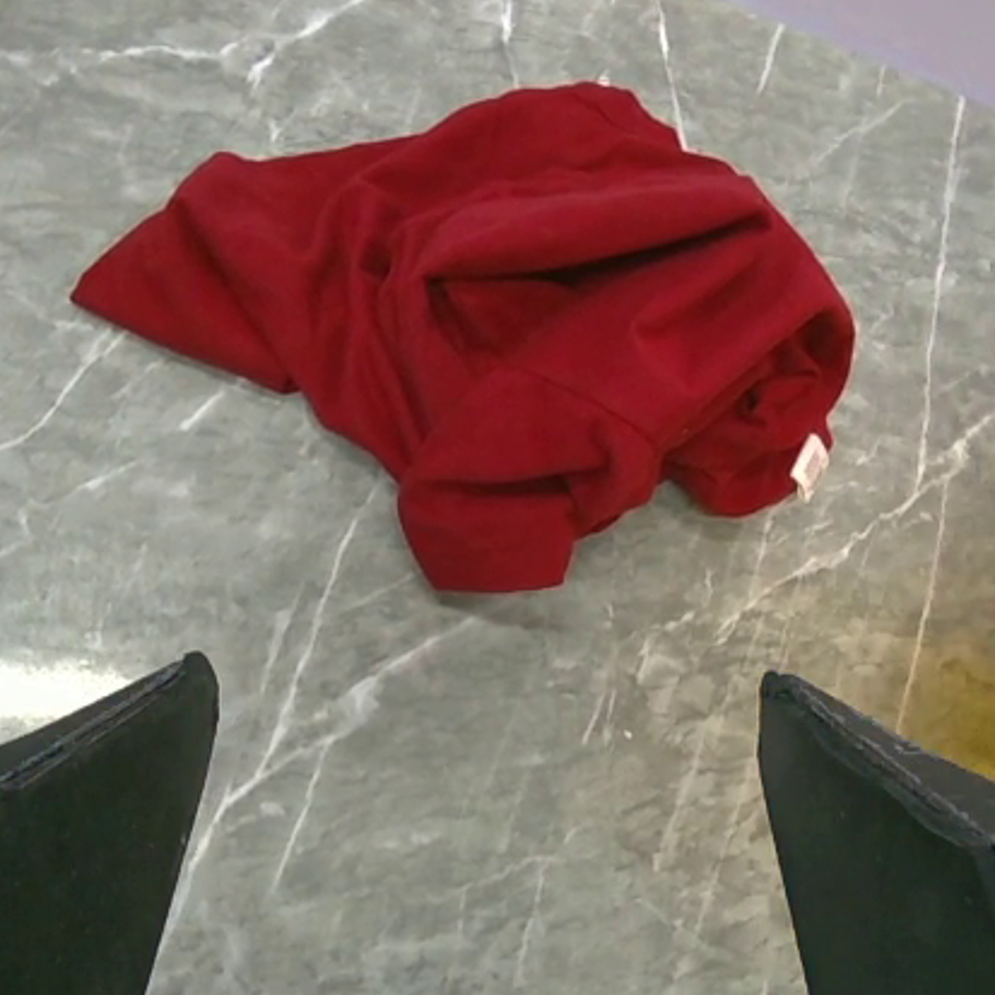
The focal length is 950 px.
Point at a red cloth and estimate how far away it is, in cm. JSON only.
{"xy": [538, 304], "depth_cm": 37.3}
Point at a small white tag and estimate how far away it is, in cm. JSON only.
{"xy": [810, 461], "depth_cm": 44.6}
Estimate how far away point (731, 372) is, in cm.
35.1
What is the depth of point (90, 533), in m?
0.358
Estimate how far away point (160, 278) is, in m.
0.370
